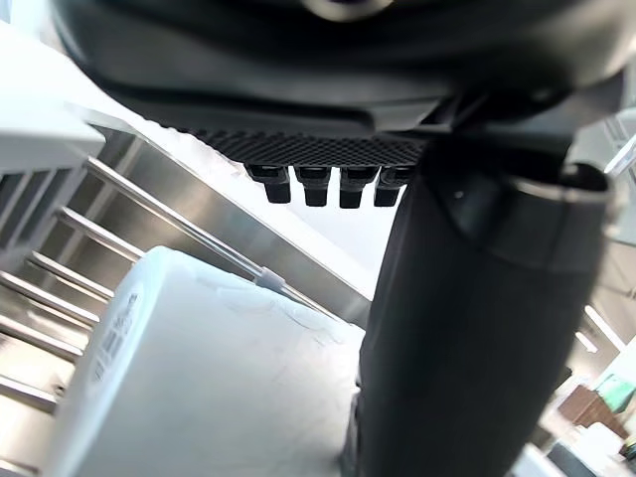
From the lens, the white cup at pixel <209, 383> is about 80 millimeters away.
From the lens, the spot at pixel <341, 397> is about 100 millimeters away.
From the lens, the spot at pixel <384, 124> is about 54 millimeters away.
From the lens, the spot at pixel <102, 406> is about 66 millimeters away.
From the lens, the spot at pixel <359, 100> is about 48 millimeters away.
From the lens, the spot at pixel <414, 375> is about 57 millimeters away.
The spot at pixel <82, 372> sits 88 millimeters from the camera.
